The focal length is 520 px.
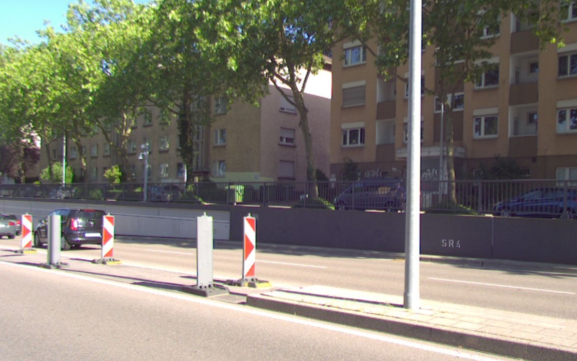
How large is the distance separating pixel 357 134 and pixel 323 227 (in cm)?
1799

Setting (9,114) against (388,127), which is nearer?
(388,127)

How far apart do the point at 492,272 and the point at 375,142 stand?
22554 mm

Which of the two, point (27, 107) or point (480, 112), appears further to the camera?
point (27, 107)

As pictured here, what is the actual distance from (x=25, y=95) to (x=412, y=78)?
46.7 meters

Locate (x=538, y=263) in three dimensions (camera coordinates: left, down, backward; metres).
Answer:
(-6.34, 2.05, -12.49)

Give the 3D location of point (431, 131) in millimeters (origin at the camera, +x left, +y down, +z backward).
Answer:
(-8729, -2907, -30769)

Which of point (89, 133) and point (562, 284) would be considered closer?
point (562, 284)

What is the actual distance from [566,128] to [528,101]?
3.20 metres

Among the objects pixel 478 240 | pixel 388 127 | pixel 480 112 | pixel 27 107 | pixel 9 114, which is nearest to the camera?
pixel 478 240

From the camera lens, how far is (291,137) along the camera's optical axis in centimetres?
4523

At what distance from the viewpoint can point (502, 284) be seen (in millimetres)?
9570

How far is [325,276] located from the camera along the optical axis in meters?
10.8

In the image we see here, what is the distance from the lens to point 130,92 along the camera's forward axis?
124 ft

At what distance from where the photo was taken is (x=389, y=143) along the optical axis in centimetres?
3488

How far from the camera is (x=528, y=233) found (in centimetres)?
1310

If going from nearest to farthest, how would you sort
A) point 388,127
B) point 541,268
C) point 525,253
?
point 541,268 < point 525,253 < point 388,127

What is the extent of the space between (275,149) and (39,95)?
716 inches

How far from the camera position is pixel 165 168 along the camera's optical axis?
53.6 metres

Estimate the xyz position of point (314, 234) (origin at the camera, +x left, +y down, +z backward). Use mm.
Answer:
(-980, 1905, -18811)

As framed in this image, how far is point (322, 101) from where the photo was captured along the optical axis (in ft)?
157

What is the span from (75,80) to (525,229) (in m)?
40.0

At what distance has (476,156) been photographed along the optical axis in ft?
93.3
